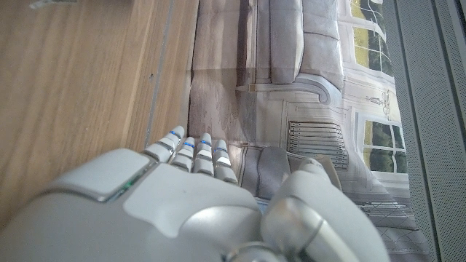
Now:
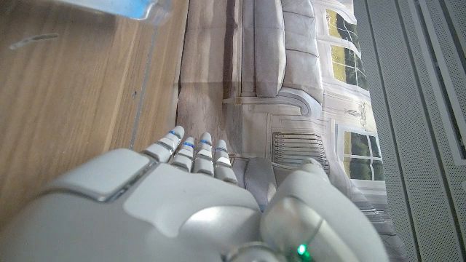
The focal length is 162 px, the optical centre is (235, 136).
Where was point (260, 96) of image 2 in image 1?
[275, 83]
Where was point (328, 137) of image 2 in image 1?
[347, 127]
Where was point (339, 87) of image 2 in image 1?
[361, 73]
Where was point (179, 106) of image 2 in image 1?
[192, 94]
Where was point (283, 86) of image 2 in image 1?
[300, 72]
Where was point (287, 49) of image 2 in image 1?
[306, 32]
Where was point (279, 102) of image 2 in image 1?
[296, 89]
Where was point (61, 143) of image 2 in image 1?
[84, 119]
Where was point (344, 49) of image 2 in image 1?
[368, 32]
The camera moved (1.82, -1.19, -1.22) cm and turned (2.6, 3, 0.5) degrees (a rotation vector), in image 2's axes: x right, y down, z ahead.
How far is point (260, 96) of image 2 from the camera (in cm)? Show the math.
In image 1: (275, 83)
Lens distortion: small
With the camera's turn undone = (275, 83) rotated by (-2.6, -3, -0.5) degrees = (265, 91)
Disparity in x = 265 - 260 = 5 px, too small to triangulate
Depth ≈ 57.3 cm
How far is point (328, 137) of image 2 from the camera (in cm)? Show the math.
In image 1: (347, 127)
Lens distortion: small
With the camera's turn undone = (347, 127) rotated by (-2.6, -3, -0.5) degrees = (335, 134)
Disparity in x = 335 - 328 = 7 px, too small to triangulate
Depth ≈ 59.4 cm
